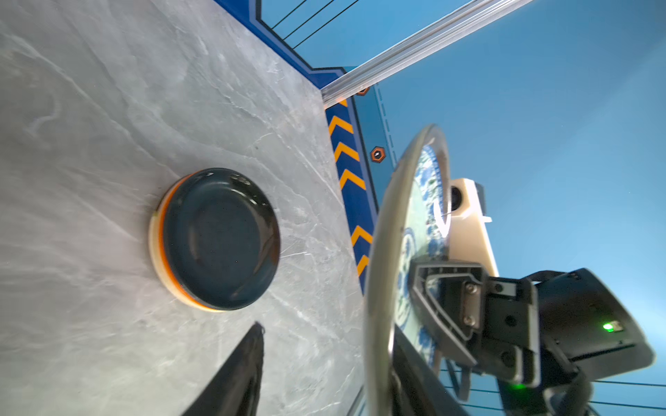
1. From where the camera stands, is the point at (511, 357) or the point at (242, 283) closer?
point at (511, 357)
2. Is the point at (195, 82) farther from the camera than the point at (348, 282)? Reply YES or NO.
NO
3. Please determine how far apart the point at (348, 282) and the point at (342, 169) are. Use cm. Number only.
31.9
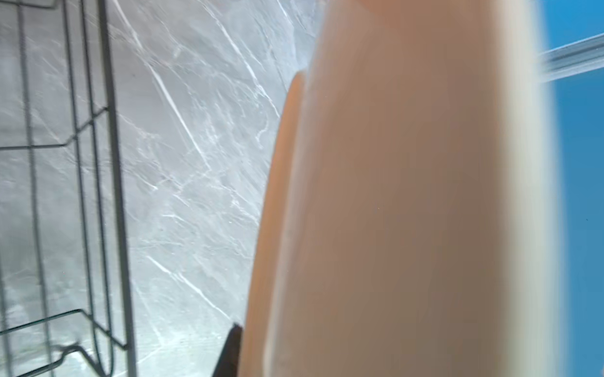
4. From where the camera stands, is the point at (227, 244) or the point at (158, 154) closer?
point at (158, 154)
5. Is the point at (185, 272) farther from the camera than the point at (575, 234)? Reply YES or NO.
NO
6. Please determine how far apart the point at (158, 154) and the point at (185, 272) are. Use cm. Number only.
12.6
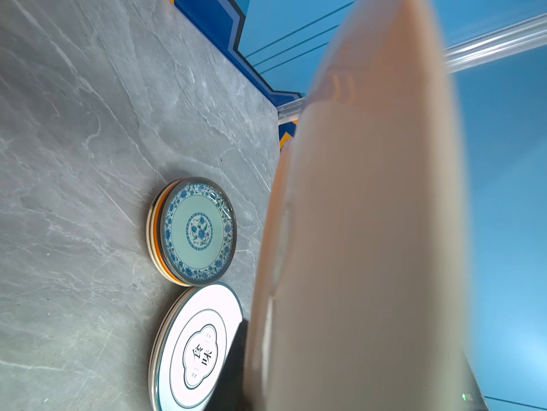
7. From where the camera stands, is the point at (40, 223) or the point at (481, 60) closer?
point at (40, 223)
8. Is the point at (24, 60) farther from the camera than the point at (203, 34)? Reply YES or NO.
NO
9. Please determine how far apart the point at (40, 223) and the point at (242, 378) are. Use cm. Number only.
26.1
